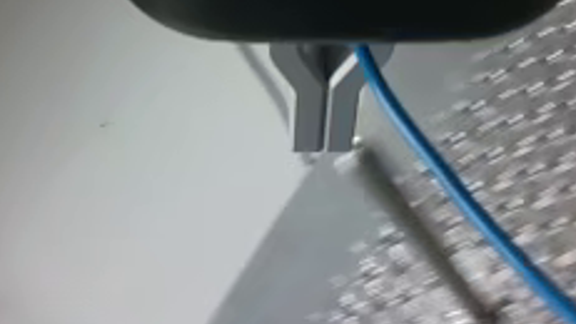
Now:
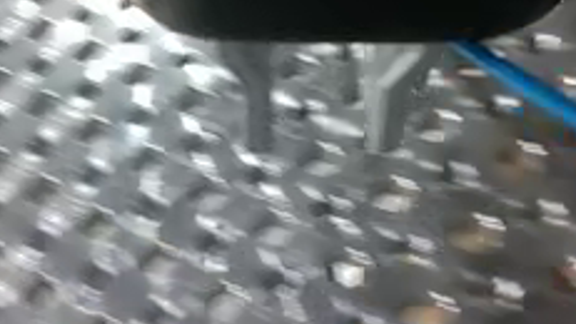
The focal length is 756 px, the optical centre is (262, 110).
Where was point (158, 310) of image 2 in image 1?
out of view
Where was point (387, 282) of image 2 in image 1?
out of view
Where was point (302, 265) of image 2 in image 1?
out of view
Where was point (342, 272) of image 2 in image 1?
out of view
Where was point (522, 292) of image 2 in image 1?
out of view
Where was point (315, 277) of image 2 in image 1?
out of view
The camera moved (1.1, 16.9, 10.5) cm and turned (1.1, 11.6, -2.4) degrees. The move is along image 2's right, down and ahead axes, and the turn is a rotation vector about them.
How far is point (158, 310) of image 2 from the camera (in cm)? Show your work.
In image 1: out of view, so can't triangulate
Depth ≈ 17.1 cm
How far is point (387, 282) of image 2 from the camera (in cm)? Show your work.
In image 1: out of view, so can't triangulate
Depth ≈ 16.2 cm
